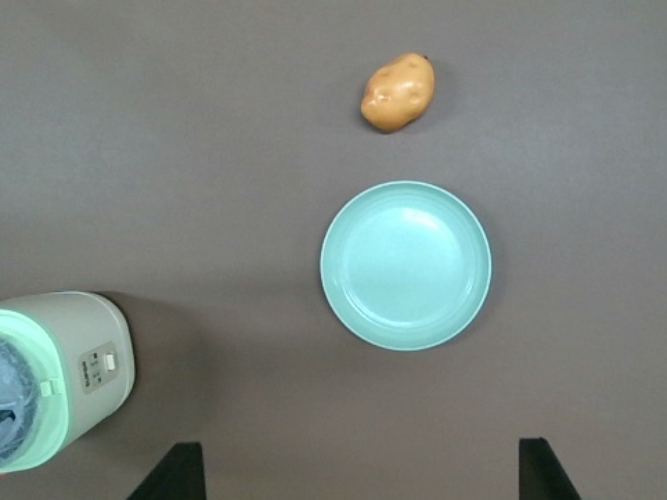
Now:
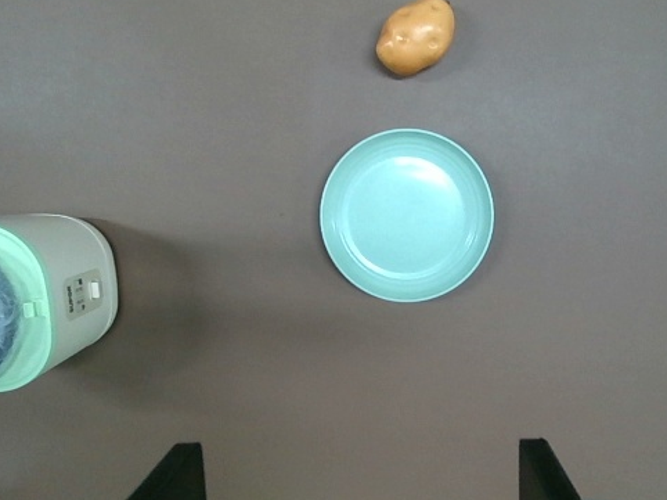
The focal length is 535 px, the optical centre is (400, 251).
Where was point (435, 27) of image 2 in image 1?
[414, 82]
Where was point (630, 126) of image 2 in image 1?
[619, 157]
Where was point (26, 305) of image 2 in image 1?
[44, 384]
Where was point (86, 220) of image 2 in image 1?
[100, 294]
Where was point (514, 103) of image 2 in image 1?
[500, 145]
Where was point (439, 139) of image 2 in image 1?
[430, 188]
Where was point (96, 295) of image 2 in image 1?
[111, 367]
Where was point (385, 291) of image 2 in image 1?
[391, 341]
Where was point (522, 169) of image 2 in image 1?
[515, 209]
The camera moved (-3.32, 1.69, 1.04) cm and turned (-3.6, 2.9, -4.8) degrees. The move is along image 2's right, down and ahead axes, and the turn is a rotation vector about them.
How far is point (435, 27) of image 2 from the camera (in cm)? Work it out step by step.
In image 1: (414, 82)
Lens distortion: small
Without the rotation = (414, 82) rotated by (3.6, -2.9, 4.8) degrees = (403, 45)
Disparity in x = 403 - 435 = -32 px
Pixels from centre = 403 - 400 = 3 px
Depth = (focal length · move right - pixels from centre · move ahead) / disparity = (535 · (-3.32) - 3 · 1.04) / (-32) = (-1776.2 - 3.12) / (-32) = -1779.32 / (-32) = 55.6 cm
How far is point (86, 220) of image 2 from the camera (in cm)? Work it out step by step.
In image 1: (100, 294)
Lens distortion: small
Without the rotation = (100, 294) rotated by (3.6, -2.9, 4.8) degrees = (63, 234)
Disparity in x = 63 - 86 = -23 px
Pixels from centre = 63 - 400 = -337 px
Depth = (focal length · move right - pixels from centre · move ahead) / disparity = (535 · (-3.32) - (-337) · 1.04) / (-23) = (-1776.2 - (-350.48)) / (-23) = -1425.72 / (-23) = 62.0 cm
